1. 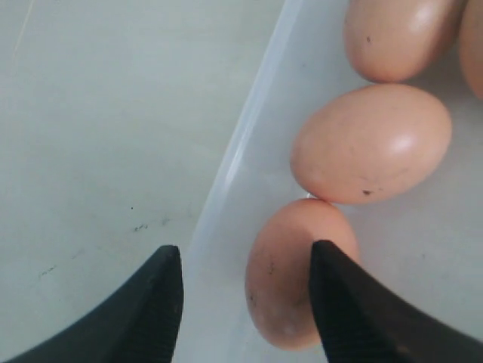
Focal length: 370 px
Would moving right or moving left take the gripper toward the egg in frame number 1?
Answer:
Right
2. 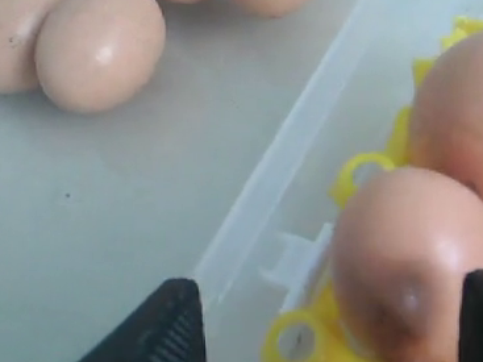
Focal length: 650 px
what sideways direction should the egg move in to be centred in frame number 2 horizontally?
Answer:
Left
